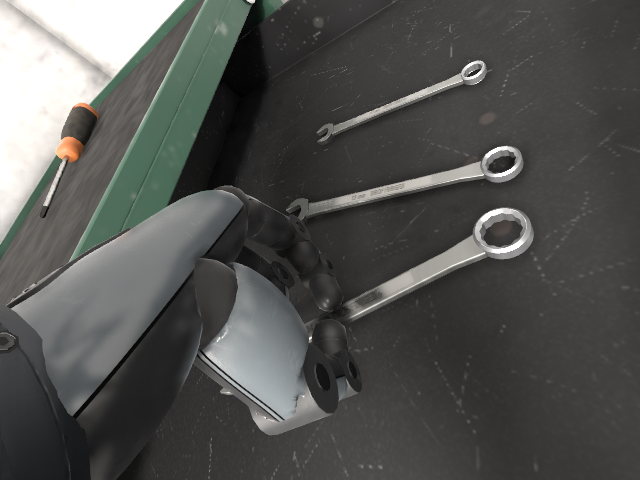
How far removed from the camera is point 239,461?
201mm

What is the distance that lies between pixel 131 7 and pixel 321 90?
41.9 cm

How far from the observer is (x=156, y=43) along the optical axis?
448 mm

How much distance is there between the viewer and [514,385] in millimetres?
134

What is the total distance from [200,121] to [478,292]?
24.2 cm

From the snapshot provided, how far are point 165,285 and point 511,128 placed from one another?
0.198 meters

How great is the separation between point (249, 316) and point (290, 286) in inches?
3.32

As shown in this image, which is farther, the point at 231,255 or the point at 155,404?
the point at 231,255

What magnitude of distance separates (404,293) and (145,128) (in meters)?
0.211

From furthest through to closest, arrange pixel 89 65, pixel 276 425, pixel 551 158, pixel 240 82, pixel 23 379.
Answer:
pixel 89 65, pixel 240 82, pixel 551 158, pixel 276 425, pixel 23 379

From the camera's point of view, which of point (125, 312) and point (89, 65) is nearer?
point (125, 312)

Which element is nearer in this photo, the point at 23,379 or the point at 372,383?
the point at 23,379

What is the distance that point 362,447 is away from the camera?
6.32 inches

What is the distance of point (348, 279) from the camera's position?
0.210 meters

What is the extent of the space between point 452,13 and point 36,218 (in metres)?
0.546

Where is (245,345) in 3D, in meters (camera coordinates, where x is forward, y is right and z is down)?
(0.084, -0.019, 0.028)

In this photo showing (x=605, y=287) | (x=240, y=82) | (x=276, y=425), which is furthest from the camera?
(x=240, y=82)

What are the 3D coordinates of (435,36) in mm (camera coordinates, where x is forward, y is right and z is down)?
(261, 93, -164)

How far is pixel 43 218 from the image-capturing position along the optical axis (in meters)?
0.400

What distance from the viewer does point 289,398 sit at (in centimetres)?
9.5

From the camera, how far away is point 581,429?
11.7 centimetres

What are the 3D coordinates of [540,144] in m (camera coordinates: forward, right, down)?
(0.171, 0.116, -0.050)

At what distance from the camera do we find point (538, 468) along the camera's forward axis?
4.70 inches
